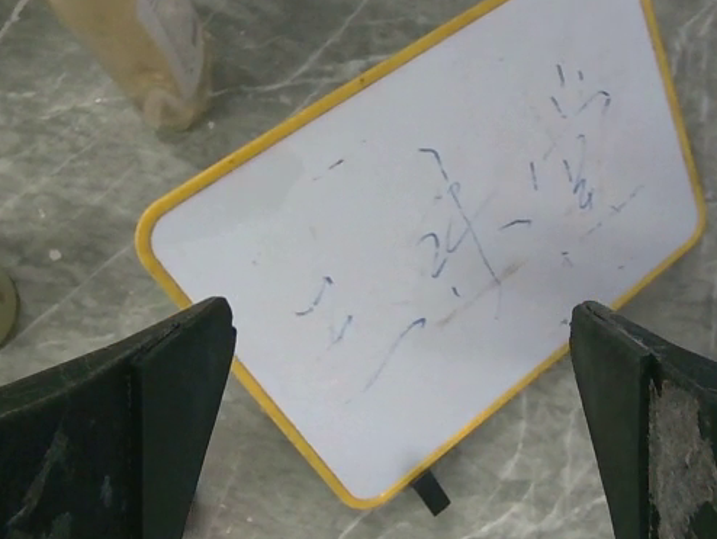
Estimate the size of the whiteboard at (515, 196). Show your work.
True span ≈ 29.7 cm
Edges: (237, 372), (673, 97)
Span in the image = √((673 − 237)² + (372 − 97)²) = 515 px
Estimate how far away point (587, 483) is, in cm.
37.2
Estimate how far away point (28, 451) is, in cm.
6.9
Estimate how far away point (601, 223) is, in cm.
35.2
